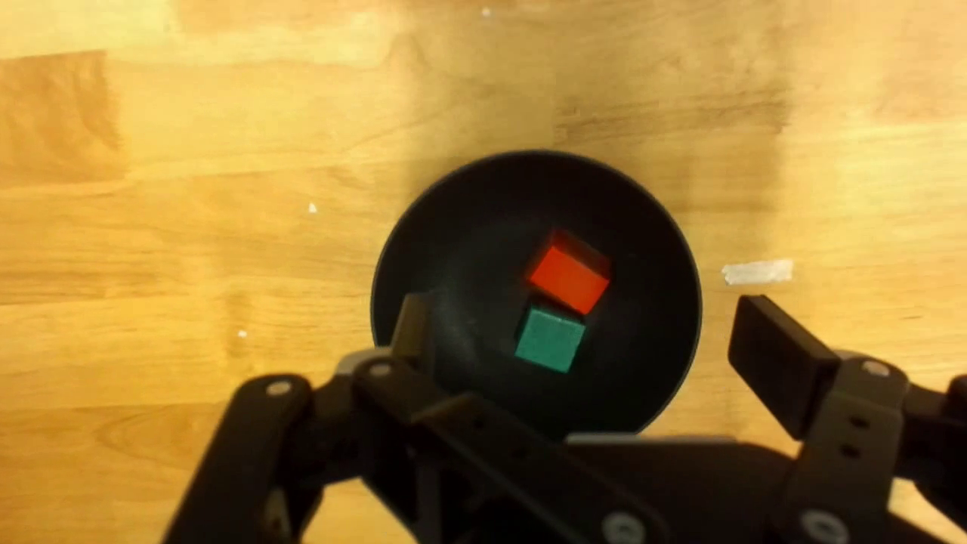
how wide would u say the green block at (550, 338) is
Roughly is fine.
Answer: 35 mm
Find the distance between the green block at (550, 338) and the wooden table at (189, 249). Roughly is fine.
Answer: 239 mm
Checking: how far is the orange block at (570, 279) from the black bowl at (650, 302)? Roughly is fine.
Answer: 52 mm
